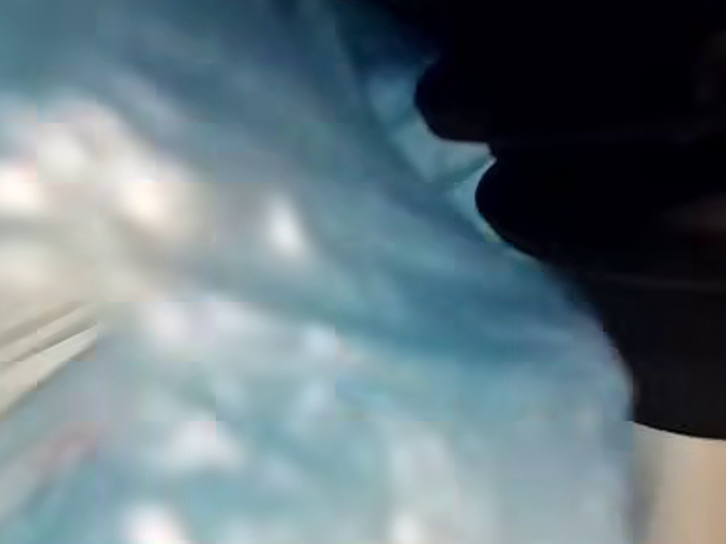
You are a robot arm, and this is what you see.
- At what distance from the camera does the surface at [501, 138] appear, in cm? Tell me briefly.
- Around 12.6 cm.
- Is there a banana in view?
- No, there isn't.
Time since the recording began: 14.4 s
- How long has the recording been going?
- It has been going for 14.4 seconds.
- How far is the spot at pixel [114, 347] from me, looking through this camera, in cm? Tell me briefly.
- Approximately 10.5 cm.
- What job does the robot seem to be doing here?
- Perhaps handling some soft material; it's too blurry to be sure.
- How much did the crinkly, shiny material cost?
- Can't tell from the photo.
